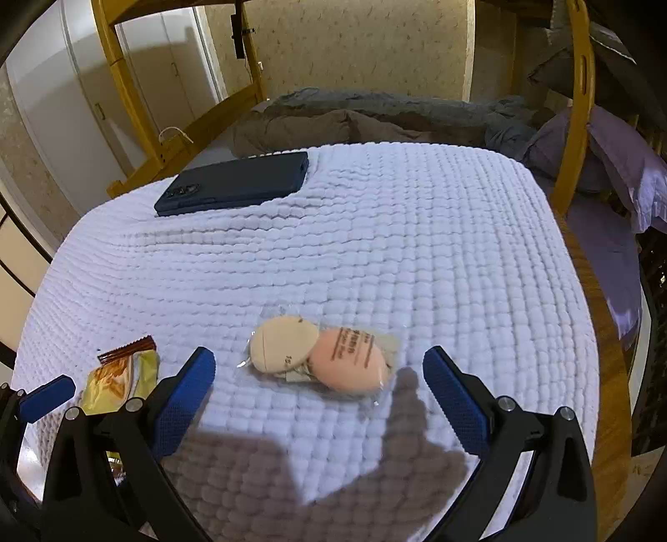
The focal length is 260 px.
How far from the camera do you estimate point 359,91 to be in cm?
138.6

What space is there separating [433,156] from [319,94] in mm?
1552

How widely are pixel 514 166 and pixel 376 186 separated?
0.620ft

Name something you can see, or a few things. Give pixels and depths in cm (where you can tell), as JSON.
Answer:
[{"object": "dark blue phone", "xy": [233, 190], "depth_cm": 20.5}, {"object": "clear plastic packet", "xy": [321, 360]}]

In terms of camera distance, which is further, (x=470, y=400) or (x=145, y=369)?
(x=145, y=369)

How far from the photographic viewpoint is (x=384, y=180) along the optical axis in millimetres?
212

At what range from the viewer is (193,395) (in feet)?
0.284

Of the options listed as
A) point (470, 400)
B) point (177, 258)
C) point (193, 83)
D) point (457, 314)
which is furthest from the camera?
point (193, 83)

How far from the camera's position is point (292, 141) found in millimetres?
929

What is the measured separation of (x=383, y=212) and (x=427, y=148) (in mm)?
131

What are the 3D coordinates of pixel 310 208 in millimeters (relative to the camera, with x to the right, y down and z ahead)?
(-8, -57, 197)

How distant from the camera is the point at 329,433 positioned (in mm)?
109

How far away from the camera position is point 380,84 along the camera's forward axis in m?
1.572

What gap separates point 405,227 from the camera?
0.177 meters

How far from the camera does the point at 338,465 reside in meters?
0.099

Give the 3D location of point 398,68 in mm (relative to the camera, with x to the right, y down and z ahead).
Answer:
(602, -1648, 1411)

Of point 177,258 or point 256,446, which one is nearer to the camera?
point 256,446

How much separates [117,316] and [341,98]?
5.303 feet
